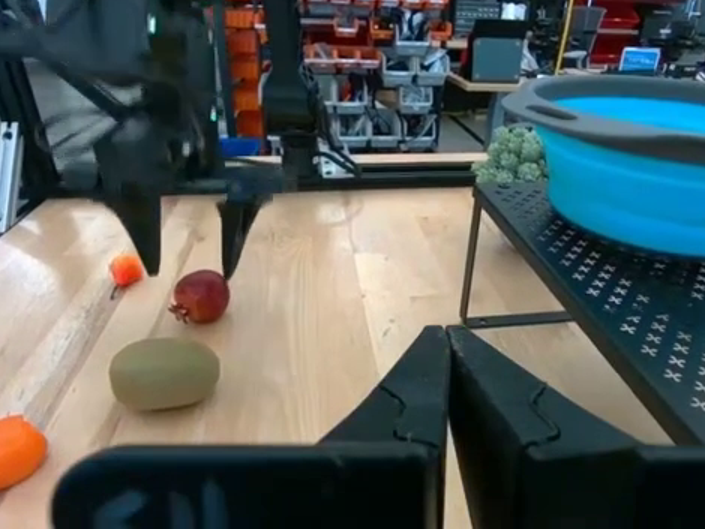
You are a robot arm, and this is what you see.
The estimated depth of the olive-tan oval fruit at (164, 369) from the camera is 33 cm.
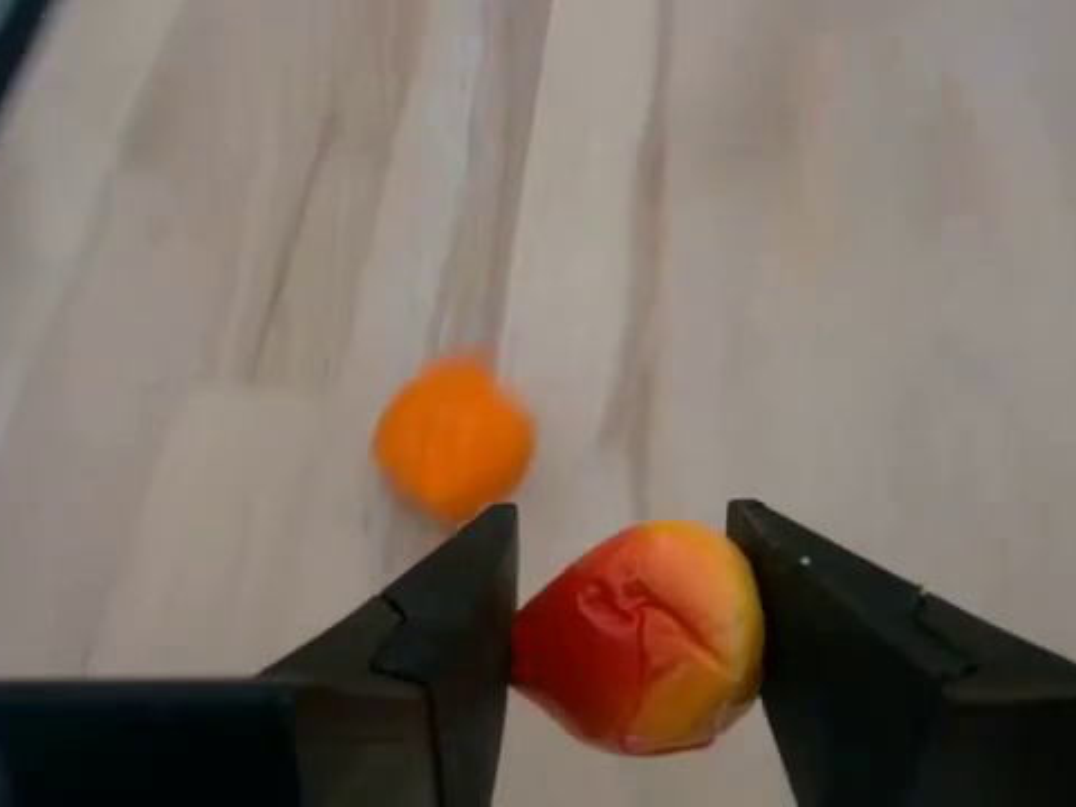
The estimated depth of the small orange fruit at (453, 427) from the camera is 18 cm.
